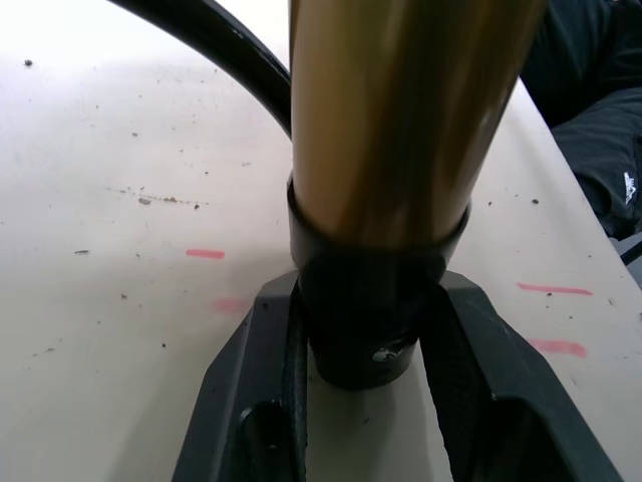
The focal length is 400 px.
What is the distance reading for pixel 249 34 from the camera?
66mm

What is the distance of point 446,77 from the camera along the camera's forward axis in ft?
0.153

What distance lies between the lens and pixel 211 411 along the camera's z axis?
0.198ft

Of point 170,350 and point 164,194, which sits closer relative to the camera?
point 170,350

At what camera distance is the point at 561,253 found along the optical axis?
0.133 metres

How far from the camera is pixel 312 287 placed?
0.073 meters

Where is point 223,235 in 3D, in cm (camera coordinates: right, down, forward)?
(-3.1, -0.2, 12.4)

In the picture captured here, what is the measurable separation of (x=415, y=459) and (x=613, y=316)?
0.076m

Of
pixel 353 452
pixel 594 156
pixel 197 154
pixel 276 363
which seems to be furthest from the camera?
pixel 594 156

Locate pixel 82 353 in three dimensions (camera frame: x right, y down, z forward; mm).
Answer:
(-60, 28, 97)

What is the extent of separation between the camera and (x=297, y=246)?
0.230 feet

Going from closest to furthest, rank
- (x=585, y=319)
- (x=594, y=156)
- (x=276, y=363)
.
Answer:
(x=276, y=363) < (x=585, y=319) < (x=594, y=156)

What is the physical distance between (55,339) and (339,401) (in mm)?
74

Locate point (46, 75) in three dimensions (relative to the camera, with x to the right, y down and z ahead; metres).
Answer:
(-0.126, -0.076, 0.178)

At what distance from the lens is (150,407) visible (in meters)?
0.090

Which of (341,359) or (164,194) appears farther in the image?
(164,194)

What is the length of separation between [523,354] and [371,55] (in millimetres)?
51

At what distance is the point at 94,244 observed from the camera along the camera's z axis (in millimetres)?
120

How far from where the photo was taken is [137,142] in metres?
0.151

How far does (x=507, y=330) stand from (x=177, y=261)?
0.090 meters

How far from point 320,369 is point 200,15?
0.247 feet

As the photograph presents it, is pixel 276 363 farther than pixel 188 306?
No

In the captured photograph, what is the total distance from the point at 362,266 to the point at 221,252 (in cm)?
6.7
